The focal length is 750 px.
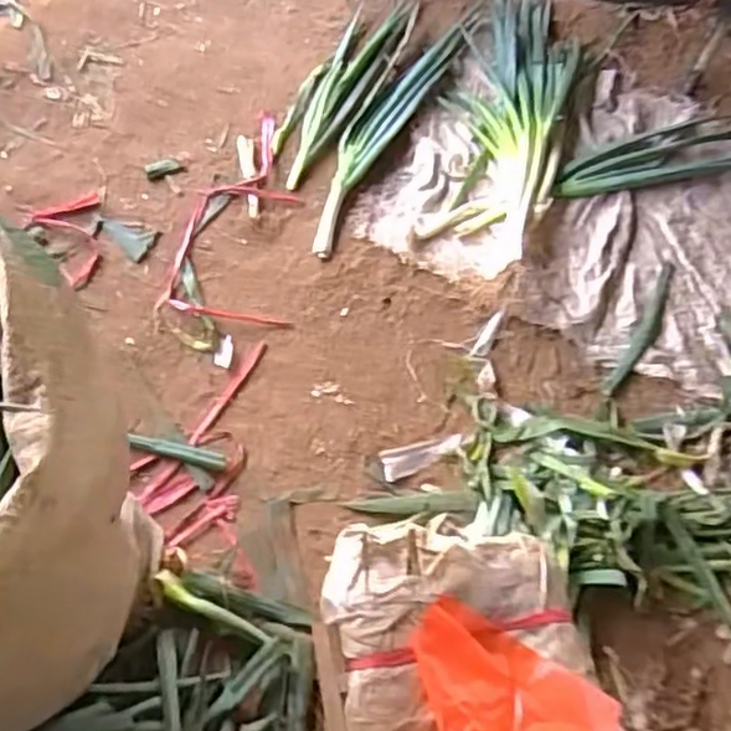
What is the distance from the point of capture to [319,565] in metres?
1.11

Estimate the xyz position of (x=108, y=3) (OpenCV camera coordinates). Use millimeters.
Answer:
(-536, -755, 1435)

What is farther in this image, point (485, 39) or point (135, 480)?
point (485, 39)

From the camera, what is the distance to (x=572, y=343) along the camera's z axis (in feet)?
4.22

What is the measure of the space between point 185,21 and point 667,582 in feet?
4.34

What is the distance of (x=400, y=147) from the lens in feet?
4.55

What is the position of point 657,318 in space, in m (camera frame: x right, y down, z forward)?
(0.491, -0.089, 1.333)

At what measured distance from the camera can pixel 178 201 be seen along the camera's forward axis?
1.29m

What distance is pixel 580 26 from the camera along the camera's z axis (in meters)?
1.58

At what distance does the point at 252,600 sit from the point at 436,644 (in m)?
0.31

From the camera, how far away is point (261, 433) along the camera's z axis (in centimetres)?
118.3

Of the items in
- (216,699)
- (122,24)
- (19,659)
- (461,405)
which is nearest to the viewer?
(19,659)

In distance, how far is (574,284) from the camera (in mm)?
1328

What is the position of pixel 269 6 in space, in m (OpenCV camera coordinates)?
(-0.206, -0.767, 1.504)

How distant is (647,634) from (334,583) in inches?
20.98

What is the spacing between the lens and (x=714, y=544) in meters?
1.19

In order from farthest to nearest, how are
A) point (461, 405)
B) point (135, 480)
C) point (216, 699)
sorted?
1. point (461, 405)
2. point (135, 480)
3. point (216, 699)

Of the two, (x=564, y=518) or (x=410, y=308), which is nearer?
(x=564, y=518)

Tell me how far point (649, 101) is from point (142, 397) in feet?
3.78

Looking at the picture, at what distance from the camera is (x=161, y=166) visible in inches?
51.47

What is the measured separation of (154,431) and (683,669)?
2.722ft

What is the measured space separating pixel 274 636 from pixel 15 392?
67.1 cm

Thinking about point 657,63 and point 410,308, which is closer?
point 410,308
